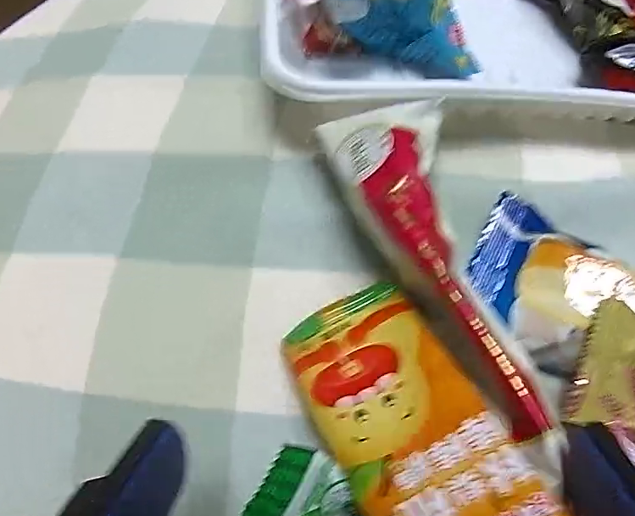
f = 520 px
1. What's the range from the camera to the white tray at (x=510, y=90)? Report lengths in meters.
In camera coordinates, the white tray at (x=510, y=90) has a depth of 0.21m.
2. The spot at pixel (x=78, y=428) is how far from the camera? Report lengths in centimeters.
In this image, the depth of the spot at pixel (x=78, y=428) is roughly 16cm.
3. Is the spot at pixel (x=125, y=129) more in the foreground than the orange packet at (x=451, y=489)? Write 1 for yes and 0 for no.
0
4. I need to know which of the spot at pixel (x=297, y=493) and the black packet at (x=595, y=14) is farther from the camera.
Looking at the spot at pixel (x=297, y=493) and the black packet at (x=595, y=14), the one further back is the black packet at (x=595, y=14).
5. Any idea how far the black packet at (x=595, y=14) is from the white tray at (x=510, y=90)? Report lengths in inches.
Taking depth into account, the black packet at (x=595, y=14) and the white tray at (x=510, y=90) are 4in apart.
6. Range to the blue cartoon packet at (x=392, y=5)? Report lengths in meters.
The z-distance from the camera to the blue cartoon packet at (x=392, y=5) is 0.22m.
